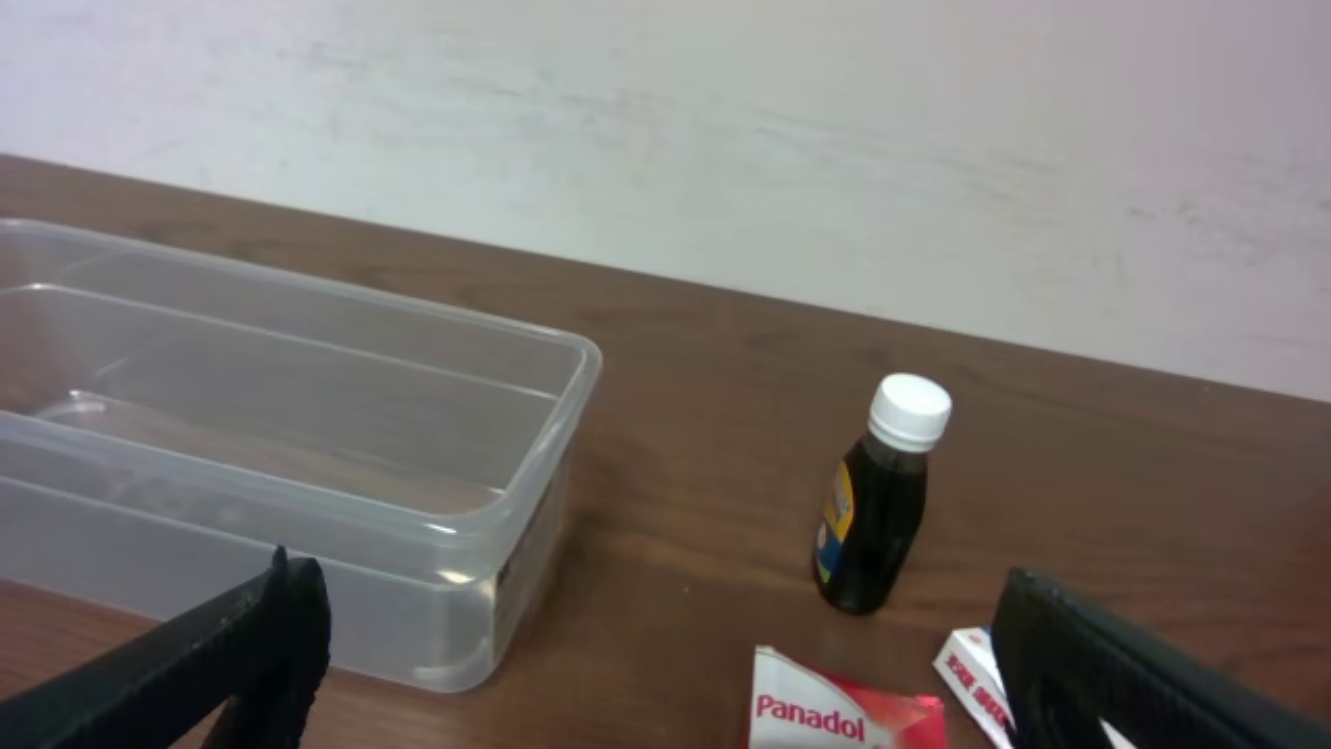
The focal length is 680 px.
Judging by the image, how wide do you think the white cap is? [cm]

3 cm

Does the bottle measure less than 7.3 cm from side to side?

yes

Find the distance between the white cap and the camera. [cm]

27 cm

